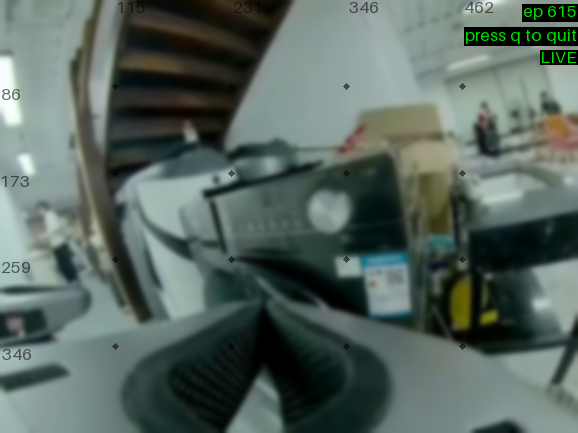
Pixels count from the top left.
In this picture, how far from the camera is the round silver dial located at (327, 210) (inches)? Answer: 13.4 inches
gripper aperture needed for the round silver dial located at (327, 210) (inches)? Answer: 2.7 inches
